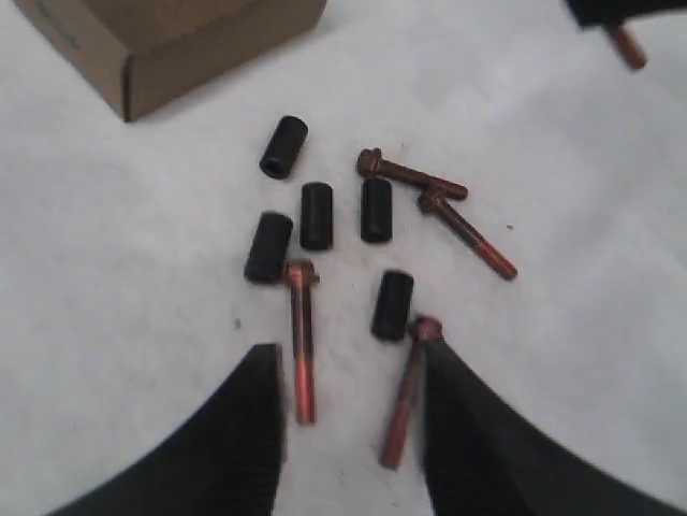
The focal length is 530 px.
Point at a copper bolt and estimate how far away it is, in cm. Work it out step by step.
Position in the image: (433, 201)
Opposite edges: (423, 193), (510, 280)
Size in the image = √((510 − 423)² + (280 − 193)²) = 123 px
Physical size ≈ 7.2 cm
Depth = focal length × physical size / size in the image = 530 × 7.2 / 123 = 31.0 cm
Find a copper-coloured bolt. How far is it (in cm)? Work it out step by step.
Position in the image: (302, 276)
Opposite edges: (302, 260), (302, 425)
Size in the image = 425 − 260 = 165 px
Physical size ≈ 7.6 cm
Depth = focal length × physical size / size in the image = 530 × 7.6 / 165 = 24.4 cm
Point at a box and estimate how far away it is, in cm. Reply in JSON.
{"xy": [144, 53], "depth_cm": 24.2}
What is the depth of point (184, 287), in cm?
24.9
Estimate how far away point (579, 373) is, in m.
0.308
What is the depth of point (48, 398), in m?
0.215
